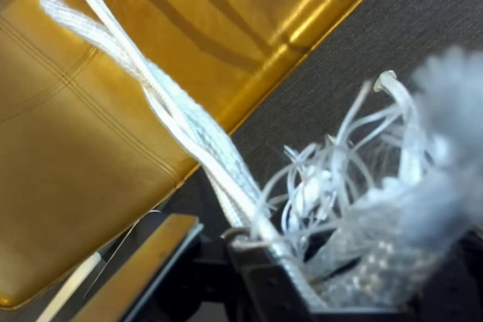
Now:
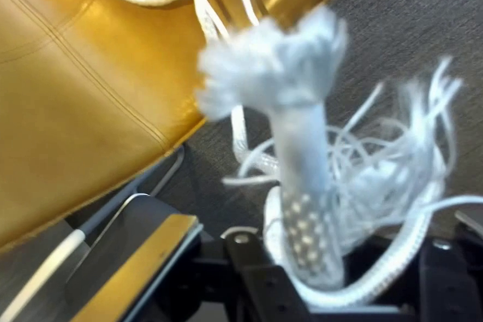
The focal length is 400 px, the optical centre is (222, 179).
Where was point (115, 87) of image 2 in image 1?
[127, 125]
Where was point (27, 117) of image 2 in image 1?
[48, 165]
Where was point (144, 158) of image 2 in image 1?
[158, 193]
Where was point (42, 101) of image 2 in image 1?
[60, 147]
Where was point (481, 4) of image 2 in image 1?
[475, 5]
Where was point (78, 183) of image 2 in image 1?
[100, 225]
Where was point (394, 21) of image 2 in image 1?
[390, 25]
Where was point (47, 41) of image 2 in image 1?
[59, 86]
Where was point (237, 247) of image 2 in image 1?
on the gripper
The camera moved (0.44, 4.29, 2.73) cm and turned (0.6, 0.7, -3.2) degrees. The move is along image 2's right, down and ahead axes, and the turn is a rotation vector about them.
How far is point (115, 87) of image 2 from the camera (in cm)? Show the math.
Match in image 1: (127, 125)
Lens distortion: small
Corrected for the turn = (127, 125) rotated by (-0.6, -0.7, 3.2) degrees = (125, 124)
Shift in y = 124 − 87 = 37 px
Pixels from centre = 124 − 179 = -55 px
Depth = (focal length × move down − pixels from centre × move ahead) / shift = (400 × 4.29 − (-55) × 2.73) / 37 = (1716 − (-150.15)) / 37 = 1866.15 / 37 = 50.4 cm
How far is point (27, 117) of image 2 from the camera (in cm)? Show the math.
Match in image 1: (48, 165)
Lens distortion: small
Corrected for the turn = (48, 165) rotated by (-0.6, -0.7, 3.2) degrees = (43, 159)
Shift in y = 159 − 117 = 42 px
Pixels from centre = 159 − 179 = -20 px
Depth = (focal length × move down − pixels from centre × move ahead) / shift = (400 × 4.29 − (-20) × 2.73) / 42 = (1716 − (-54.6)) / 42 = 1770.6 / 42 = 42.2 cm
